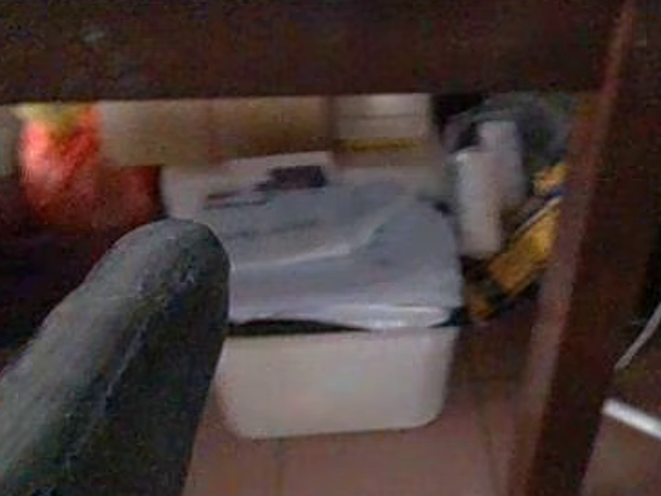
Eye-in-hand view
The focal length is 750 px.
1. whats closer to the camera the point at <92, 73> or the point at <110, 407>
point at <110, 407>
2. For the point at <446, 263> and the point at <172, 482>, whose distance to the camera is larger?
point at <446, 263>
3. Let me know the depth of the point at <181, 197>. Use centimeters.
101
